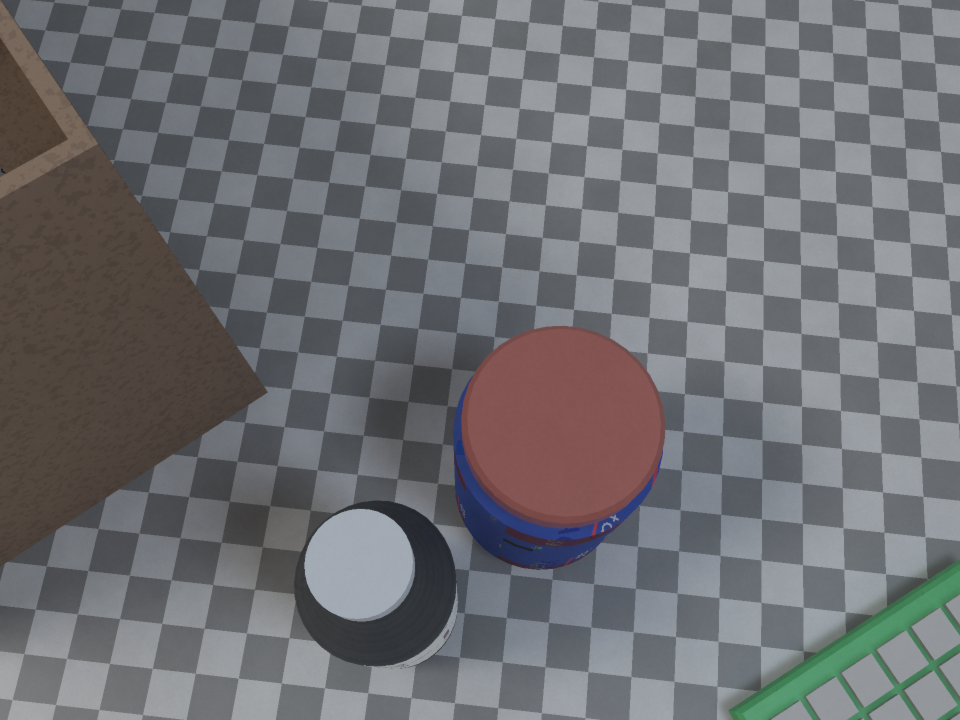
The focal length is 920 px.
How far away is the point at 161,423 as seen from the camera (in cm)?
39.9

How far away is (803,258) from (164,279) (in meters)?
0.32

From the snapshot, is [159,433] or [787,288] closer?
[159,433]

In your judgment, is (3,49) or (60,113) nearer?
(60,113)

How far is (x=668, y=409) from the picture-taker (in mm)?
446

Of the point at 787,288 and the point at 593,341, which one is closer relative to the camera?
the point at 593,341

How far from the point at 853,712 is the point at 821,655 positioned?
0.082 feet

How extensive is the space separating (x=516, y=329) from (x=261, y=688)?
20.3cm

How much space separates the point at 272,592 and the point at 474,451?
155 millimetres

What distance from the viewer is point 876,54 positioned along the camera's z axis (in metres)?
0.52

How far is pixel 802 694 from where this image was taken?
392mm

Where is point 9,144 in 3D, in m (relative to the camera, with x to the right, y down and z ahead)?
(-0.248, -0.113, 0.484)

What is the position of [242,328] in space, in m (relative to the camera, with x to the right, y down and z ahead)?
(-0.118, -0.016, 0.456)

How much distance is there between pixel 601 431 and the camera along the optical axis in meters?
0.32

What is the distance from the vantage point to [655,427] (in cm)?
31.7

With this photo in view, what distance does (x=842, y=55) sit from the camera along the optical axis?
51.5 cm

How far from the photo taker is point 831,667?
39.5cm
